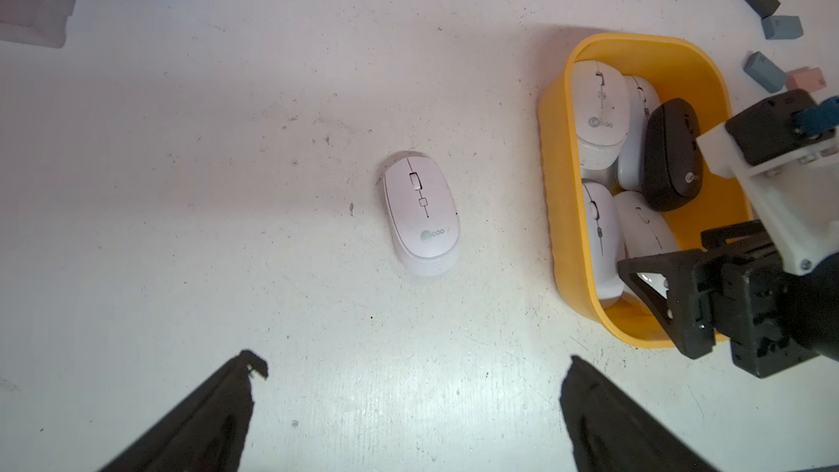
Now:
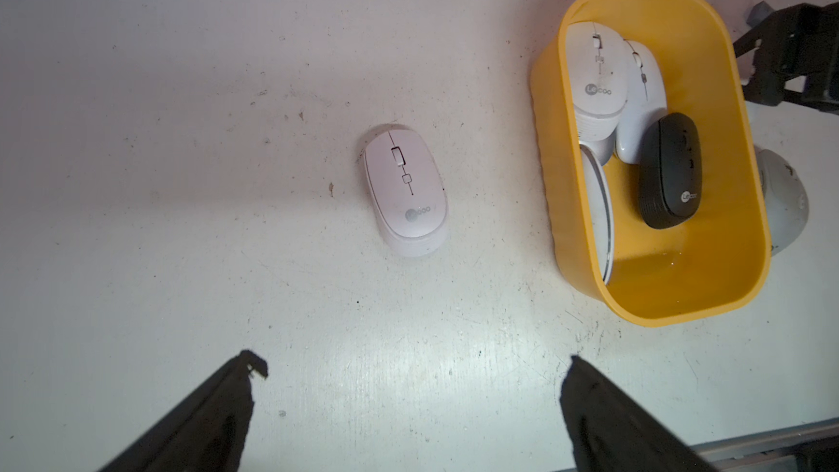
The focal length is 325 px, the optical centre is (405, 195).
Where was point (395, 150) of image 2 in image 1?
[412, 176]
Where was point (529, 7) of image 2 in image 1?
[538, 50]
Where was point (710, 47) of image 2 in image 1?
[706, 90]
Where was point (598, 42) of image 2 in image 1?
[600, 79]
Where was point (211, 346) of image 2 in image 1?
[232, 352]
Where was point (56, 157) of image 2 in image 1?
[107, 169]
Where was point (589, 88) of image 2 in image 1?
[592, 121]
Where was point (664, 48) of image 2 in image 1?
[665, 91]
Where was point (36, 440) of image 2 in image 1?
[63, 434]
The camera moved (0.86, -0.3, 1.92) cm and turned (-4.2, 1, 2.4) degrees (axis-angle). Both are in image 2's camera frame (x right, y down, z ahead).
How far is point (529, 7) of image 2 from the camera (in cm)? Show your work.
Same point in image 1: (538, 50)
Lens distortion: small, but non-square pixels can throw off triangulation
Depth by eye ~ 31.7 cm
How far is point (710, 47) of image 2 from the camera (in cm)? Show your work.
Same point in image 1: (706, 90)
Lens distortion: small, but non-square pixels can throw off triangulation
Depth by eye ~ 28.5 cm
